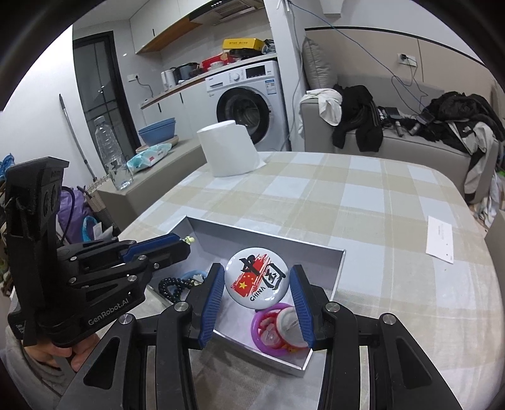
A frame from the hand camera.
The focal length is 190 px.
The white upturned tub is approximately 11.7 centimetres in width.
The segment joining the white upturned tub at pixel (227, 148) and the round white China badge at pixel (256, 276) has a length of 35.9 centimetres.
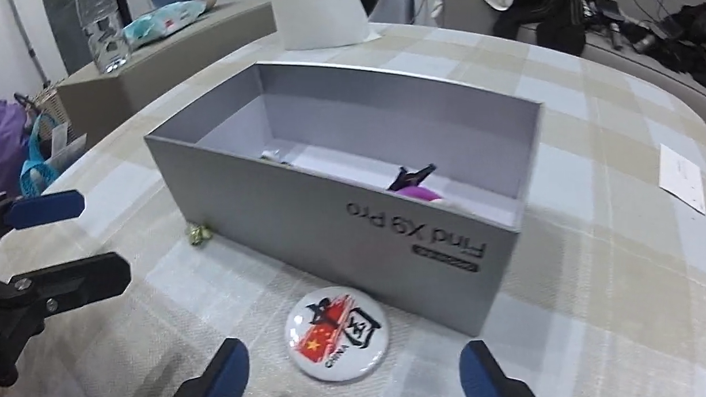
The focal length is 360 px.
The segment joining the round white badge at pixel (338, 333) and the black-and-purple trinket at pixel (412, 182) has a length of 7.4 centimetres.
